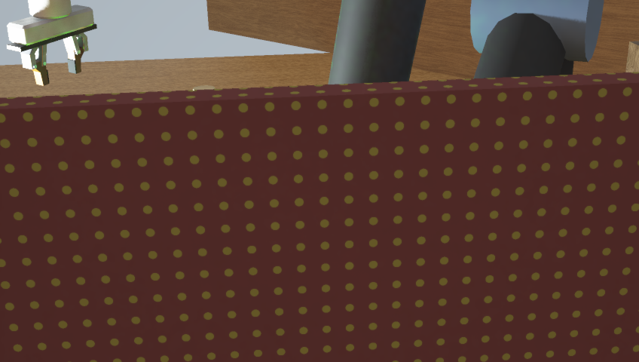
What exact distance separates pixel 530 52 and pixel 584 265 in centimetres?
29.0

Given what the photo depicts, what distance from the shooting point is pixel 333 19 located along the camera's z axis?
17.518ft

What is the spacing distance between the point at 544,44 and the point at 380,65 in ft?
0.545

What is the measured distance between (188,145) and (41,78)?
0.675 meters

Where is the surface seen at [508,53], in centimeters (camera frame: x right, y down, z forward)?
(15.9, -10.7, 65.2)

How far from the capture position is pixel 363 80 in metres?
0.763

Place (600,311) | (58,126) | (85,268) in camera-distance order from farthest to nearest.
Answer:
(600,311) → (85,268) → (58,126)

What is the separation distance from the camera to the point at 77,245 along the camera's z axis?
14.87 inches

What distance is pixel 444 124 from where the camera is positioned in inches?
14.54

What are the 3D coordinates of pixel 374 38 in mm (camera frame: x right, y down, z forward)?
(53, -137, 743)

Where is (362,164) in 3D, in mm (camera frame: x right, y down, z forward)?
(21, -8, 374)

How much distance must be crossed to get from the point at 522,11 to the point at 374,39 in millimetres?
146

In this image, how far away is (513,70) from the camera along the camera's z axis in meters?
0.644

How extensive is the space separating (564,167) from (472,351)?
11.2 cm

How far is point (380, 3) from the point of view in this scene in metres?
0.728

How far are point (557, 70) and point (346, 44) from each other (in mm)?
207

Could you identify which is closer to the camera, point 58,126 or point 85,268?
point 58,126

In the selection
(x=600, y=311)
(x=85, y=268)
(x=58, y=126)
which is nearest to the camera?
(x=58, y=126)

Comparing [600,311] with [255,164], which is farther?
[600,311]

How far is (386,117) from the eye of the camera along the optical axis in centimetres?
36.6

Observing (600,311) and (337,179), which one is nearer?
(337,179)

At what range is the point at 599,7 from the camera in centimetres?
69.5

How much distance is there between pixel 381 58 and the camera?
2.464 ft
